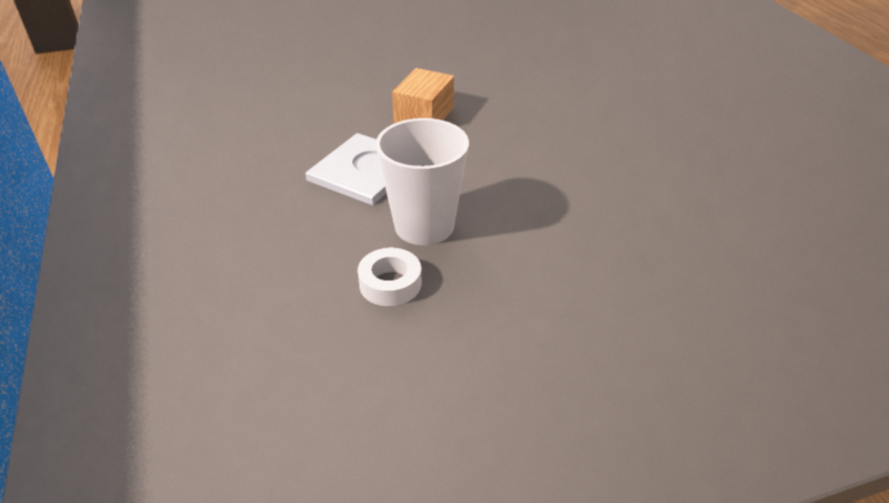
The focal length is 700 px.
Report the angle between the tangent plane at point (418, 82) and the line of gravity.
90°.

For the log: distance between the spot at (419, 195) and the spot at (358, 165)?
0.17 m.

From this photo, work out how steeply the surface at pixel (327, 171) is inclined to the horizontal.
0°.

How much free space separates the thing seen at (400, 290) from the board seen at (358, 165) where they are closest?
0.09 m.

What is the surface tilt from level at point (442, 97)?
89°.

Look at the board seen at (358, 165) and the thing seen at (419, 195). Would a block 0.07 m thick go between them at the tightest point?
Nope.

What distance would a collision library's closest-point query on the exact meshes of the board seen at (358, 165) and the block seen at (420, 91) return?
0.05 m.

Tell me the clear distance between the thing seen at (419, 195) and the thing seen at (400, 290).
0.03 m.

